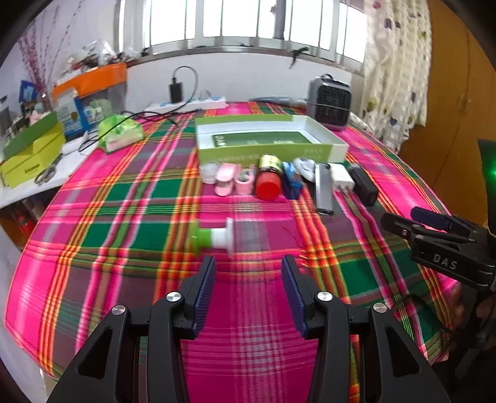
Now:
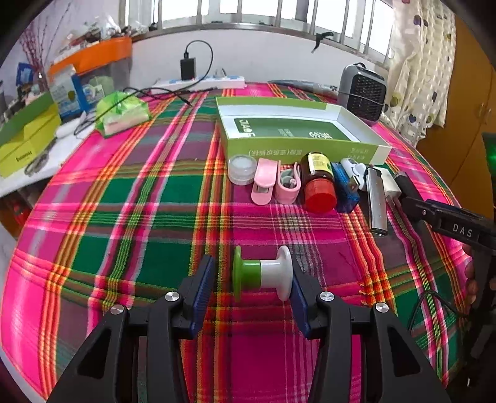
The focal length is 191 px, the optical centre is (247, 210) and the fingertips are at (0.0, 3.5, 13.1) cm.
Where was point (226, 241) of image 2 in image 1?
[193, 220]
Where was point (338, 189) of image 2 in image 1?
[287, 181]
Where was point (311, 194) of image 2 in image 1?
[259, 184]
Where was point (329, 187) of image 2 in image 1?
[274, 178]
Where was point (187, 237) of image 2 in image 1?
[167, 219]
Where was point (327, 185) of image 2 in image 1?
[273, 177]
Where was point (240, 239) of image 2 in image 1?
[203, 219]
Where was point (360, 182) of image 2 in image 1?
[310, 174]
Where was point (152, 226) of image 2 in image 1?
[144, 214]
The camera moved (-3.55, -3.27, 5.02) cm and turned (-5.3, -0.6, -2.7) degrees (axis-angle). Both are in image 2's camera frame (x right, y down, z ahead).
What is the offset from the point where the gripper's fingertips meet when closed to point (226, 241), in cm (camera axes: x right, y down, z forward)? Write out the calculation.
Same point in image 1: (193, 220)
Lens distortion: small
Without the rotation = (193, 220) rotated by (5.3, 0.6, 2.7) degrees = (195, 200)
Parallax in y = 200 − 241 = -41 px
Pixels from centre = 200 − 210 = -10 px
Depth = (focal length × move down − pixels from centre × move ahead) / parallax = (191 × (-3.27) − (-10) × 5.02) / (-41) = (-624.57 − (-50.2)) / (-41) = -574.37 / (-41) = 14.0 cm
Right of the camera = (x − centre x) × depth / focal length = (226 − 247) × 14.0 / 191 = -1.5 cm
Down from the camera = (y − centre y) × depth / focal length = (241 − 210) × 14.0 / 191 = 2.3 cm
From the fingertips = (right, down, depth) − fingertips = (-1.5, 2.3, 14.0) − (0.0, 3.5, 13.1) = (-1.5, -1.2, 0.9) cm
Would closing now pinch that exact spot? maybe
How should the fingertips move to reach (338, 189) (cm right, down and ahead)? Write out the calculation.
Same point in image 1: (287, 181)
Lens distortion: too large to triangulate
Depth ≈ 16.2 cm
Right of the camera ≈ 8.5 cm
Down from the camera ≈ -2.0 cm
From the fingertips = (right, down, depth) − fingertips = (8.5, -2.0, 16.2) − (0.0, 3.5, 13.1) = (8.5, -5.5, 3.1) cm
Would closing now pinch that exact spot? no
